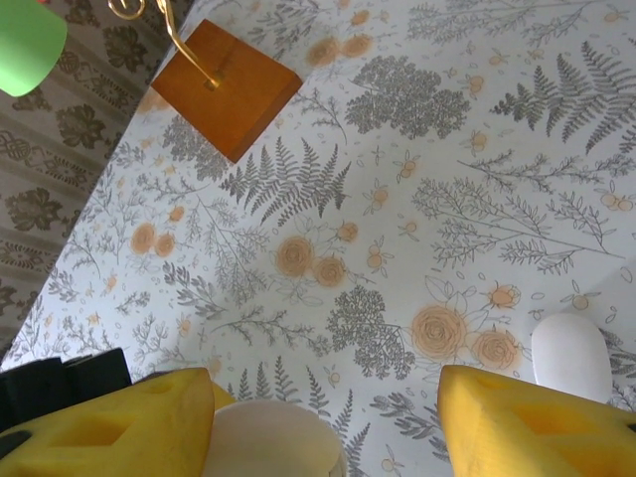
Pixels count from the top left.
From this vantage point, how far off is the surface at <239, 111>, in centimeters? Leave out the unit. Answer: 44.3
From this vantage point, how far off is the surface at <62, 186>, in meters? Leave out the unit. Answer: 0.587
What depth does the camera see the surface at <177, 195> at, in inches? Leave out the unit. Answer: 18.5
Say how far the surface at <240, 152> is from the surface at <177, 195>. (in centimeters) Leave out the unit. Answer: 10.0
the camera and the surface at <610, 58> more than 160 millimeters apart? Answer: Yep.
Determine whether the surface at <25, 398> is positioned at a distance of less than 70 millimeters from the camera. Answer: Nope.
